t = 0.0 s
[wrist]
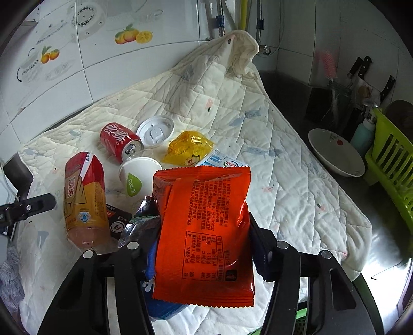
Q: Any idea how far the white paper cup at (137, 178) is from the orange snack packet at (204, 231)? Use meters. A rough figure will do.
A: About 0.13 meters
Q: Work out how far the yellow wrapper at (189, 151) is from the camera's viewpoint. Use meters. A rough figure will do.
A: About 0.26 meters
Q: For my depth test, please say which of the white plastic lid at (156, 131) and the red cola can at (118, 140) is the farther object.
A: The white plastic lid
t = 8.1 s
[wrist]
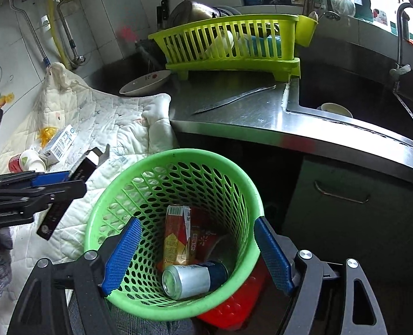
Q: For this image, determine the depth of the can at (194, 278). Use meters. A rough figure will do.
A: About 0.26 meters
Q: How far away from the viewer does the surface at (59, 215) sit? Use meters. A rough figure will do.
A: About 0.14 meters
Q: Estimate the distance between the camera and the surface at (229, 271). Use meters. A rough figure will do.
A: About 0.32 meters
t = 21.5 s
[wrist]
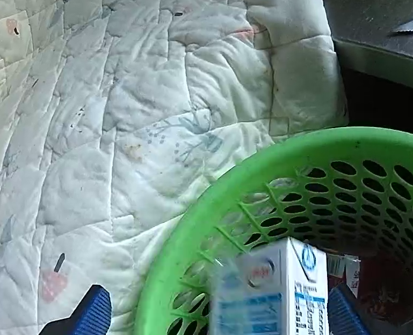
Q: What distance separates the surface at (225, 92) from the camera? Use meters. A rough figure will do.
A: About 0.24 meters
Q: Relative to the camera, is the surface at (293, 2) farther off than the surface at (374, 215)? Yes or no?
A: No
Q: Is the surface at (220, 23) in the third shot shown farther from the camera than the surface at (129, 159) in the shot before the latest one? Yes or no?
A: No
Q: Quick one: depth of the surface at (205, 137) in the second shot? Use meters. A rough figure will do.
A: About 0.35 meters
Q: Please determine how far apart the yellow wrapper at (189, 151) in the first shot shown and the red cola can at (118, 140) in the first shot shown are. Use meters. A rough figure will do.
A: About 0.14 meters
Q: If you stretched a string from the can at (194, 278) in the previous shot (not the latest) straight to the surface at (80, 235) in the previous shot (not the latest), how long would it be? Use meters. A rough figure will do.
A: About 0.21 meters
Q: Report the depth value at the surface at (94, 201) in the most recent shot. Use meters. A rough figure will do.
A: About 0.22 meters
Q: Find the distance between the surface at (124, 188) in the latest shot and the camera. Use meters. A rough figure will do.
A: About 0.22 meters
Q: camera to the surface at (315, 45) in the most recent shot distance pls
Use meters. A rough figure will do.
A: About 0.22 meters
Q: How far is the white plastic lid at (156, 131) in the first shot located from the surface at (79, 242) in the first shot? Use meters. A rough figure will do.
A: About 0.29 meters
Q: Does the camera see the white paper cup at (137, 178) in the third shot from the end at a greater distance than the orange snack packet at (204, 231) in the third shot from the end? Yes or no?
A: Yes
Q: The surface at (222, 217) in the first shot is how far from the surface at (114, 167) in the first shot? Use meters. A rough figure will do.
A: About 0.29 meters
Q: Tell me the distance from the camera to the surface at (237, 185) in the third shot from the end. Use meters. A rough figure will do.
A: About 0.11 meters
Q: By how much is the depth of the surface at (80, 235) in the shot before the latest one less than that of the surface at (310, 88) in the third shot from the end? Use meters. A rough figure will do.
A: 0.13 meters
